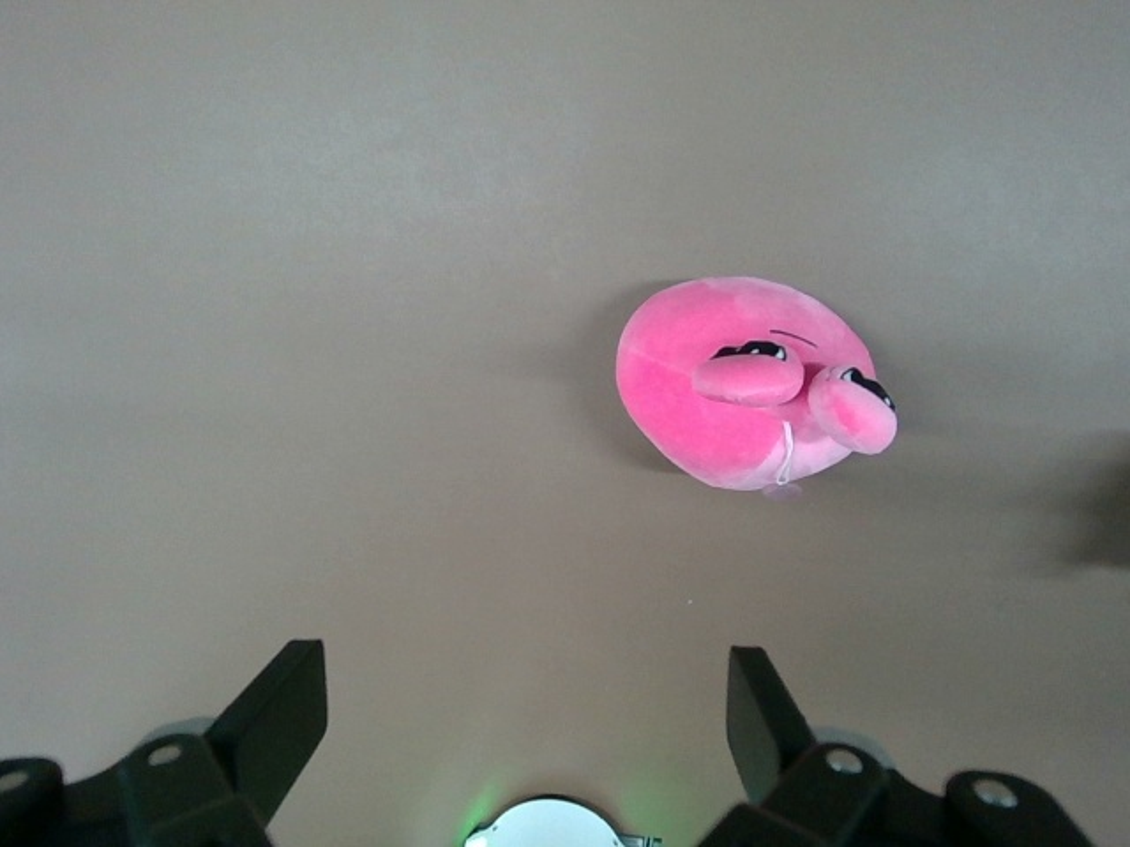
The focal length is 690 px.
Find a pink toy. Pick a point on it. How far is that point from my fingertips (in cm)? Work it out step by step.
Where the fingertips would meet: pixel (527, 689), depth: about 16.4 cm
Pink toy: pixel (744, 378), depth: about 38.4 cm
Ahead = object depth - fingertip depth = 38.4 - 16.4 = 22.0 cm
Right of the fingertips: about 10.8 cm
Down from the fingertips: about -9.2 cm
Straight-line distance = sqrt(ahead^2 + right^2 + down^2) = sqrt(22.0^2 + 10.8^2 + (-9.2)^2) = 26.2 cm
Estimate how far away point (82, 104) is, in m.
0.57
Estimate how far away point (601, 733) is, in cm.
67.0
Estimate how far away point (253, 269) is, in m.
0.59
